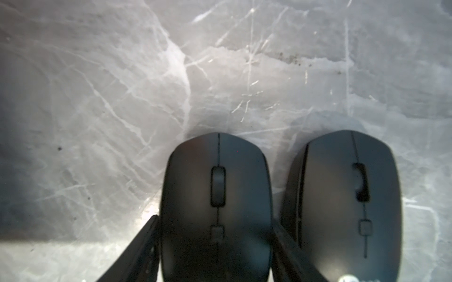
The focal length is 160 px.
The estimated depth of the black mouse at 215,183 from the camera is 3 inches.
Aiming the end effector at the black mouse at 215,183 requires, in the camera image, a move up.
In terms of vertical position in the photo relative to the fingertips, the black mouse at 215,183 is further up.
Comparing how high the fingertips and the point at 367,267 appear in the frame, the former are higher.
